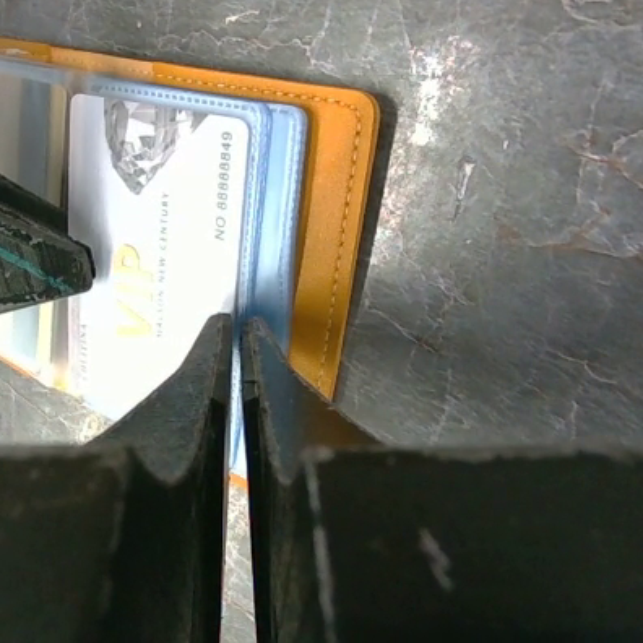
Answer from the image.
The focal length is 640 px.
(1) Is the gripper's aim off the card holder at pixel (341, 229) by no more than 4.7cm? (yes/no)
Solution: Yes
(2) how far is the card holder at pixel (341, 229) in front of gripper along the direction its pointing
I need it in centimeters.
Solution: 1.0
